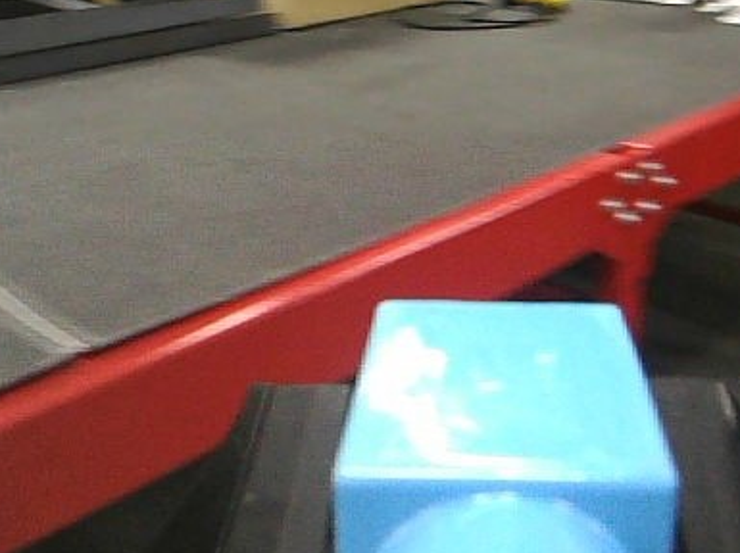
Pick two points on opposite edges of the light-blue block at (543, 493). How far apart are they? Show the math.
Physical size ≈ 3.1 cm
Endpoints: (335, 493), (677, 493)
Size in pixels = 677 - 335 = 342 px
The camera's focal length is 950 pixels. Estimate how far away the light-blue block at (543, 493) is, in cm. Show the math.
Distance from the camera = focal length · physical size / size in pixels = 950 · 3.1 / 342 = 8.6 cm
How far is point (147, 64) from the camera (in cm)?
151.1
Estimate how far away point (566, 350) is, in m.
0.108
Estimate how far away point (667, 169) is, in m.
1.111
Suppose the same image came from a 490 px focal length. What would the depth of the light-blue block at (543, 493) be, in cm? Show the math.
Distance from the camera = focal length · physical size / size in pixels = 490 · 3.1 / 342 = 4.4 cm
